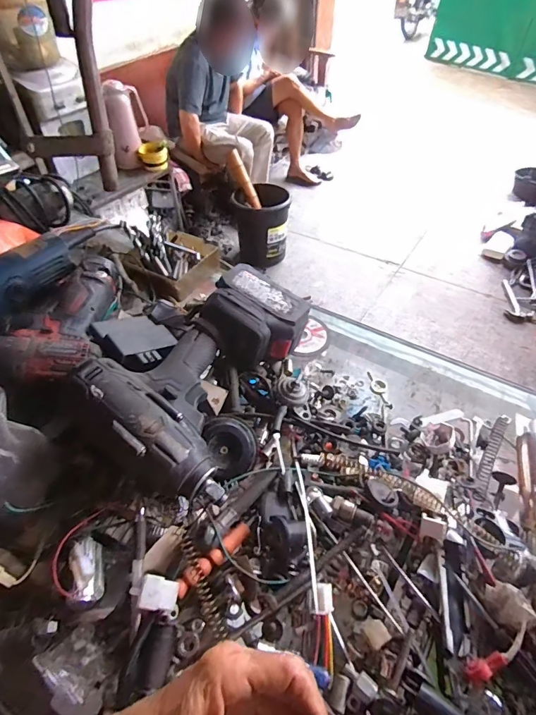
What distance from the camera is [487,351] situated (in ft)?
6.223

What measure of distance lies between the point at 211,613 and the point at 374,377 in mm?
304

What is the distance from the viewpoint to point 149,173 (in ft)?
6.170

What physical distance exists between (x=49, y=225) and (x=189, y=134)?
1.685 meters

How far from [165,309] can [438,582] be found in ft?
1.339

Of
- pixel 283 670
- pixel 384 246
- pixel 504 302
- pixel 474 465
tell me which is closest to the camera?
pixel 283 670

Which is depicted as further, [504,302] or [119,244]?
[504,302]

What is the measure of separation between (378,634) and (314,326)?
13.85 inches

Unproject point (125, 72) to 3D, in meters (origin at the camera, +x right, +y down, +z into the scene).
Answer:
(-0.726, -1.457, 2.087)

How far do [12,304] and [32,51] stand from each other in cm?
159.3

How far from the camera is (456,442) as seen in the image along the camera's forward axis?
0.437 meters

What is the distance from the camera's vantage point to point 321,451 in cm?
42.7

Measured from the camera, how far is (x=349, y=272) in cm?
229.9

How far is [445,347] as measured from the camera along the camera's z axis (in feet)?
6.277

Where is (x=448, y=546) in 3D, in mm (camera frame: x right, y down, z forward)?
(159, 166, 359)

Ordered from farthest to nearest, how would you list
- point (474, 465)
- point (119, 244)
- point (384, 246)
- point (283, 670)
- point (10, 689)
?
point (384, 246) → point (119, 244) → point (474, 465) → point (10, 689) → point (283, 670)

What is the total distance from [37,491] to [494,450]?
453mm

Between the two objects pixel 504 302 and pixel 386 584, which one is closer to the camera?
pixel 386 584

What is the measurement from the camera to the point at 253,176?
244.2 centimetres

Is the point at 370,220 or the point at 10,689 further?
the point at 370,220

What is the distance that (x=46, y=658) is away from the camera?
0.312 metres

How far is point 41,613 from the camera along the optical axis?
1.116 feet

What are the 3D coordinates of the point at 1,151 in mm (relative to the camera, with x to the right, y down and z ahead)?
(-664, -512, 1017)
